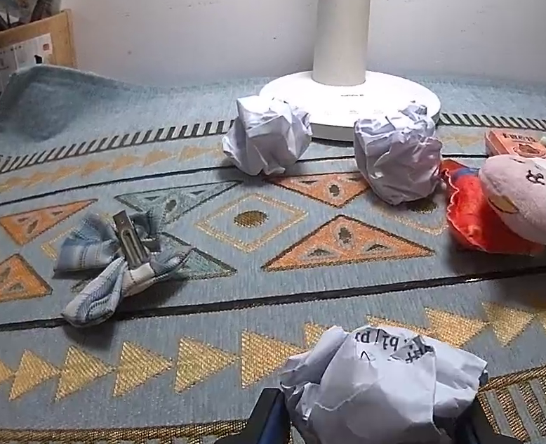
What's the distance from my viewpoint to the spot at (x=20, y=111)? The depth of the spot at (x=20, y=111) is 13.5 in.
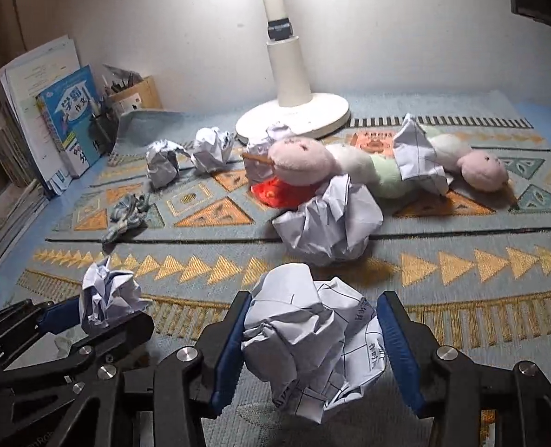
What's the distance from my viewpoint to the spot at (x=258, y=118)? The depth of the spot at (x=258, y=118) is 14.7 in.
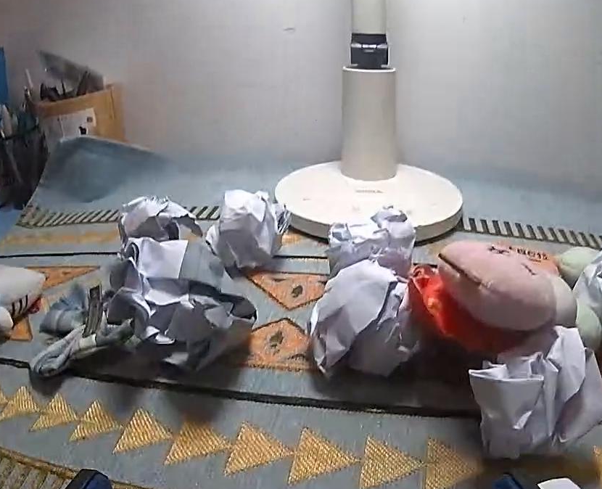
What's the distance from my viewpoint to the spot at (x=527, y=97)? The depth of the spot at (x=527, y=97) is 15.2 in.
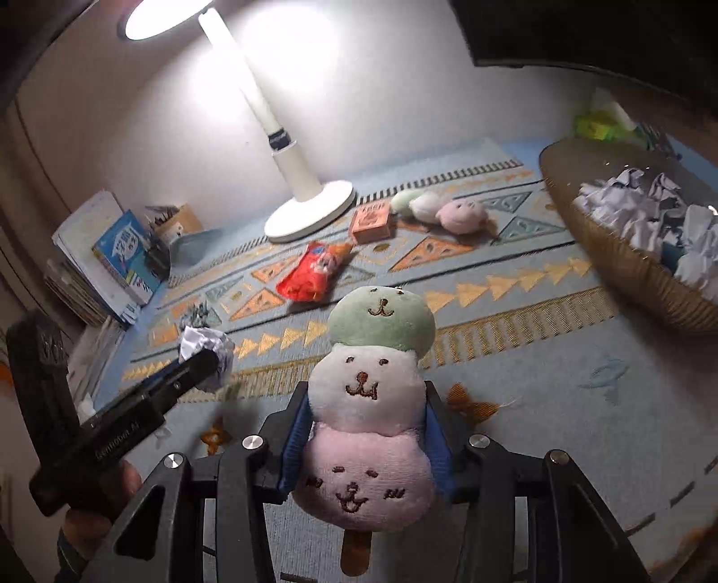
What's the distance from my viewpoint to the spot at (x=594, y=373)? The depth of the spot at (x=594, y=373) is 4.8 in.
